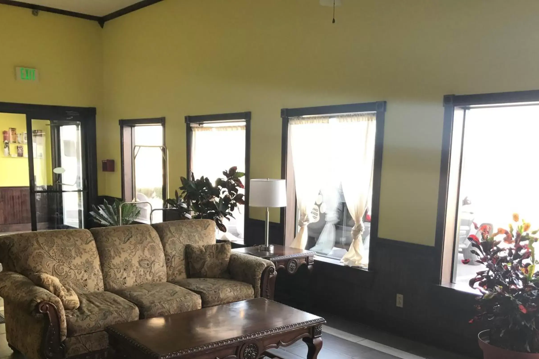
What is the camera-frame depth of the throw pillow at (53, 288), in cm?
374.6
